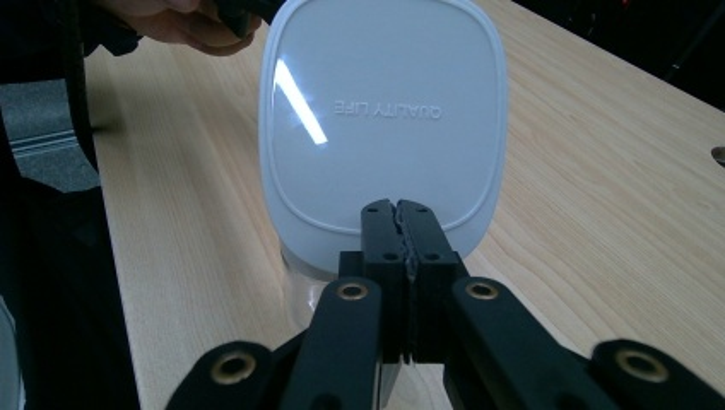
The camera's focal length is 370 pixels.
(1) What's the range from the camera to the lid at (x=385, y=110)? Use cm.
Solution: ~12.8 cm
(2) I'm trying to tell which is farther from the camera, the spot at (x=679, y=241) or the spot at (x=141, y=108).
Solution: the spot at (x=141, y=108)
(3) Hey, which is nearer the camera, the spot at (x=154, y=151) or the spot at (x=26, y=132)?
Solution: the spot at (x=154, y=151)
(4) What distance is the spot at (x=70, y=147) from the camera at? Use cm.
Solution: ~115.1 cm
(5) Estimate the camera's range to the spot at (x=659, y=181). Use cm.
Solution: ~32.7 cm
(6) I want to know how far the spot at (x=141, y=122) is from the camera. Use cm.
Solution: ~31.5 cm
